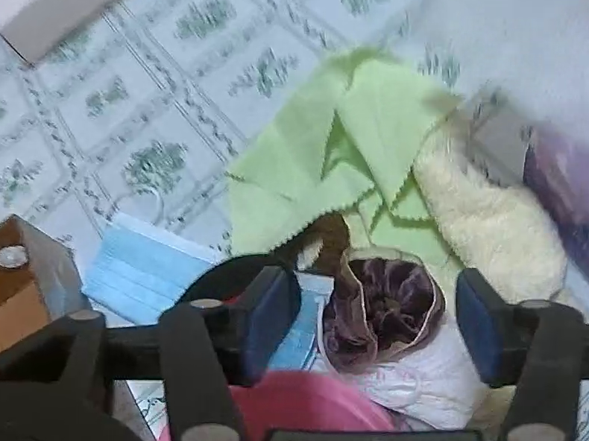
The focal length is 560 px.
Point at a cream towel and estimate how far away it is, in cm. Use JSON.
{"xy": [493, 225], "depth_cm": 26.3}
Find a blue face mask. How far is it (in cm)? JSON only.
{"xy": [136, 276], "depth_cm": 31.8}
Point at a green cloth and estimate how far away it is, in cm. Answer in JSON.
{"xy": [342, 150], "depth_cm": 31.6}
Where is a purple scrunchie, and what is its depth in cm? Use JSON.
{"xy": [379, 307], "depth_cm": 24.5}
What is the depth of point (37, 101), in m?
0.411
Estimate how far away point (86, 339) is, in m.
0.080
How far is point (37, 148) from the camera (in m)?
0.387
